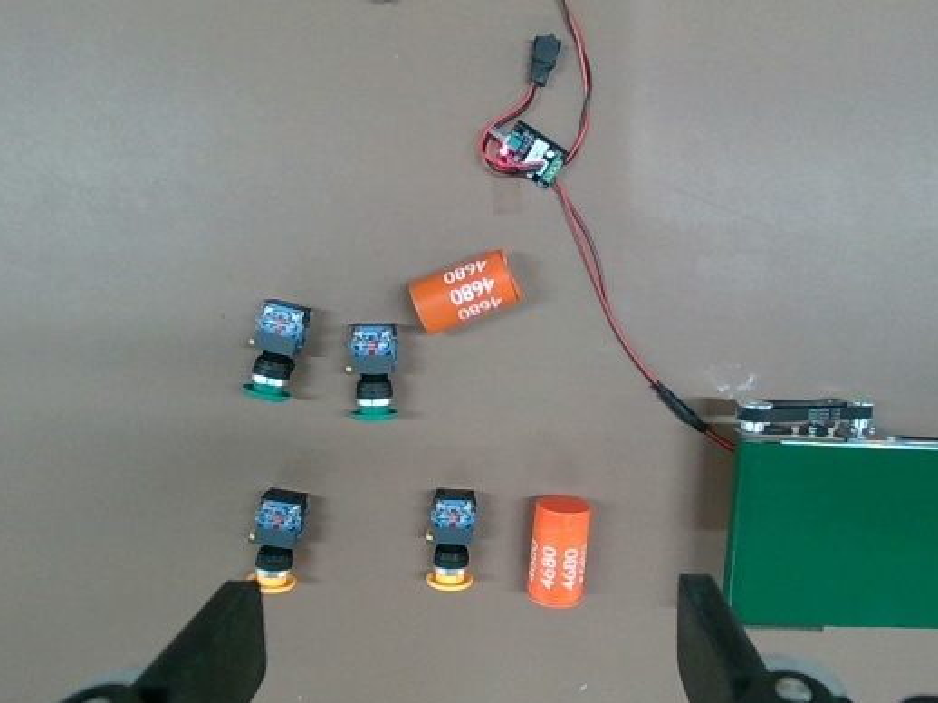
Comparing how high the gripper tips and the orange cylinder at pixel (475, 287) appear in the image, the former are lower.
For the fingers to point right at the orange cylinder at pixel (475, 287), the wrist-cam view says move up.
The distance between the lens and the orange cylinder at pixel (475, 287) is 543 millimeters.
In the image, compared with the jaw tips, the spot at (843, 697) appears lower.
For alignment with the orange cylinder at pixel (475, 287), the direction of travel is left.
